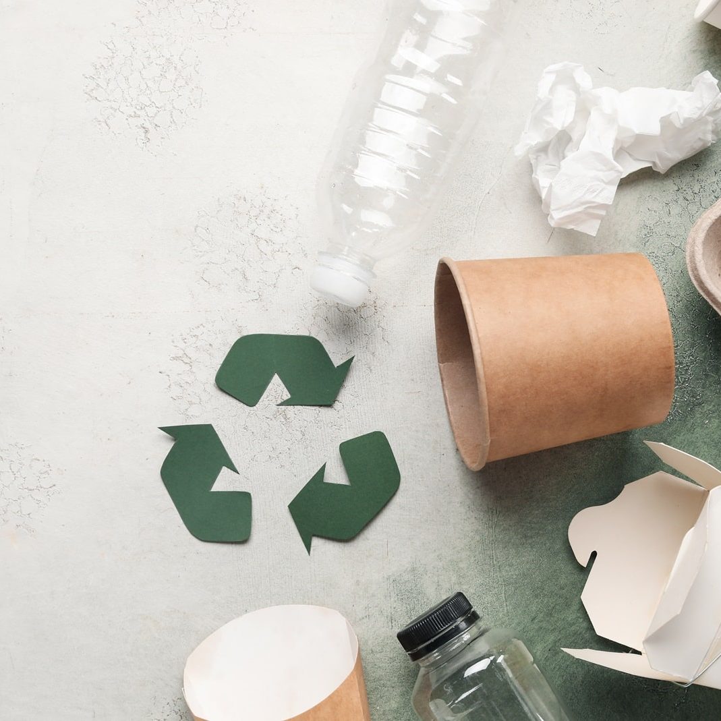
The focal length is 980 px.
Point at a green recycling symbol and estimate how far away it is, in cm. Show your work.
Location: (315, 494)
Edges: (168, 452), (392, 450)
Apparent span = sqrt((392 - 168)^2 + (452 - 450)^2) = 224 px
Actual span ≈ 11.7 cm
Depth = focal length * actual span / apparent span = 980 * 11.7 / 224 = 51.2 cm
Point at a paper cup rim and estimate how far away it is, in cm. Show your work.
Location: (483, 434)
Edges: (450, 259), (478, 469)
Apparent span = sqrt((478 - 450)^2 + (469 - 259)^2) = 212 px
Actual span ≈ 9.9 cm
Depth = focal length * actual span / apparent span = 980 * 9.9 / 212 = 45.8 cm
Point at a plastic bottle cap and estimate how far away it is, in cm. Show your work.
Location: (438, 626)
Edges: (403, 647), (471, 605)
Apparent span = sqrt((471 - 403)^2 + (647 - 605)^2) = 80 px
Actual span ≈ 3.8 cm
Depth = focal length * actual span / apparent span = 980 * 3.8 / 80 = 46.5 cm
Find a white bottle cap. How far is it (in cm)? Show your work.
Location: (341, 280)
Edges: (313, 268), (367, 291)
Apparent span = sqrt((367 - 313)^2 + (291 - 268)^2) = 59 px
Actual span ≈ 2.9 cm
Depth = focal length * actual span / apparent span = 980 * 2.9 / 59 = 48.2 cm
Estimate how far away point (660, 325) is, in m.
0.459
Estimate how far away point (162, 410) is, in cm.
51.6
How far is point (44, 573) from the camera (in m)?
0.513
